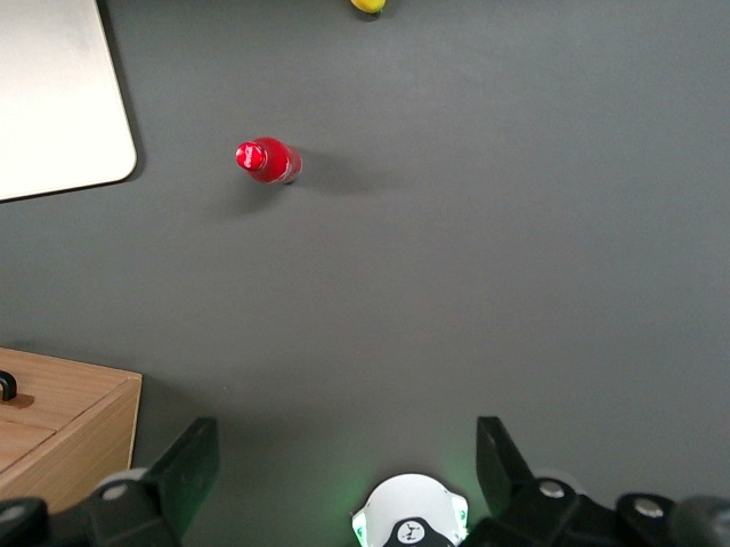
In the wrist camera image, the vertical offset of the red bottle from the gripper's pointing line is 13.2cm up.
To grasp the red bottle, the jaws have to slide left.
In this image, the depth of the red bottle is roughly 47.7cm.
